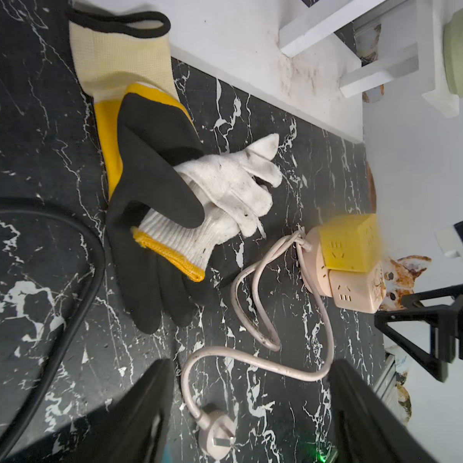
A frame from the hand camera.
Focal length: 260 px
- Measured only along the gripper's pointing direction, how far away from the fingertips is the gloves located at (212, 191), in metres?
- 0.168 m.
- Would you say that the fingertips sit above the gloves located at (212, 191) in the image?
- No.
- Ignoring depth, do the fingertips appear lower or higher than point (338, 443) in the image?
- Higher.
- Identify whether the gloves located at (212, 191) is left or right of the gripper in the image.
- Left.
